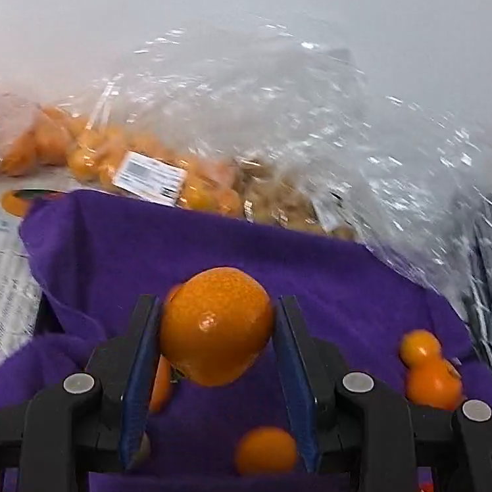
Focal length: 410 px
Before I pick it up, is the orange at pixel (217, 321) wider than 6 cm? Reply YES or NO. NO.
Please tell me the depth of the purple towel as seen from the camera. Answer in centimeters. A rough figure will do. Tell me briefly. 28 cm or so.
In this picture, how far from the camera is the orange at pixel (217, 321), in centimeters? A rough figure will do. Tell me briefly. Roughly 11 cm.
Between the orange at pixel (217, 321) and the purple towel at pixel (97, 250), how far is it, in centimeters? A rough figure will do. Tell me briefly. Best guess: 19 cm.
